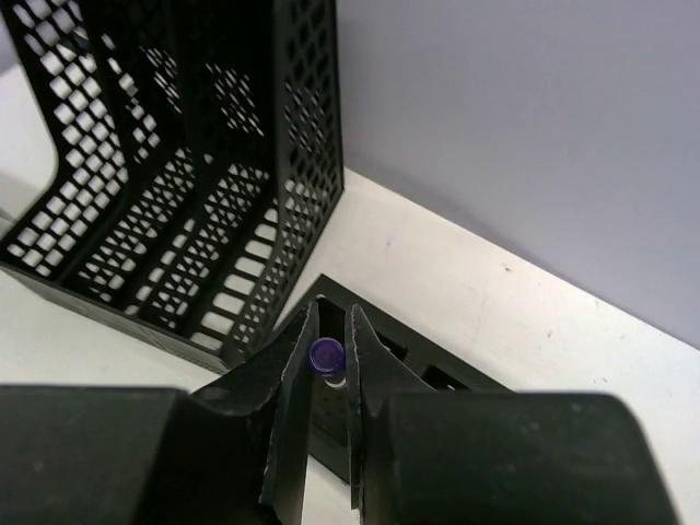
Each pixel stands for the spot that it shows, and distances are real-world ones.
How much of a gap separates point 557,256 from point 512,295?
0.06 metres

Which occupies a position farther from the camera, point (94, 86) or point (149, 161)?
point (149, 161)

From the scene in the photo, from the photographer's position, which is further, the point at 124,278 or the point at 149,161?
the point at 149,161

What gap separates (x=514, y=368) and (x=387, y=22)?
33.6cm

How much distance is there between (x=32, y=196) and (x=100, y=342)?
9.39 inches

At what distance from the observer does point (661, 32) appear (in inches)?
9.99

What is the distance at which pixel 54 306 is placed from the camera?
1.493 ft

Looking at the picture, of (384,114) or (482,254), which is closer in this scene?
(384,114)

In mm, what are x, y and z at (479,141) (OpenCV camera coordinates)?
(120, -119, 398)

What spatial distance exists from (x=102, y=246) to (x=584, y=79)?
1.584 feet

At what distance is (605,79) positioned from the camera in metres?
0.29

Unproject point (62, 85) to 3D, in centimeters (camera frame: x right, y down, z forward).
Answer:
(-27.4, -17.4, 40.3)

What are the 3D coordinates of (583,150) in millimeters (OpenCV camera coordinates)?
(188, -96, 343)

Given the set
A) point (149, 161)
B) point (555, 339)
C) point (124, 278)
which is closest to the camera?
point (555, 339)

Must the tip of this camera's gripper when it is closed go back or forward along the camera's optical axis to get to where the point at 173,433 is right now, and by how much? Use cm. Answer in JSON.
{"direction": "back", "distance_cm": 11.4}

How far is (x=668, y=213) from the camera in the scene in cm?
34.0

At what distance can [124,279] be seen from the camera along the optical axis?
1.521 ft

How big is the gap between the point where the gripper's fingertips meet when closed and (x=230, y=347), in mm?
230

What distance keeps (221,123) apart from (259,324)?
0.25 m

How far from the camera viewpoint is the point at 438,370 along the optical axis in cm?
28.7

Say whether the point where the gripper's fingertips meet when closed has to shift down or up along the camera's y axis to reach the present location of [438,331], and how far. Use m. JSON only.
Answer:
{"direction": "down", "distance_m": 0.048}

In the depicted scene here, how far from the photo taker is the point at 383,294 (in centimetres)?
45.8

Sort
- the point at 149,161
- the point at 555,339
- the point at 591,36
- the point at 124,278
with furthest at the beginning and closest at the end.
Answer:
1. the point at 149,161
2. the point at 124,278
3. the point at 555,339
4. the point at 591,36

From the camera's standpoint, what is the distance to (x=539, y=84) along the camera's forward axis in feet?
1.06

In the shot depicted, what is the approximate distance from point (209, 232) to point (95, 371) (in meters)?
0.18

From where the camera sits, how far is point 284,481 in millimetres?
75

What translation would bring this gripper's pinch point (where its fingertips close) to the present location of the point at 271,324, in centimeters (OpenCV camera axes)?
(-7.2, 3.8, 27.6)
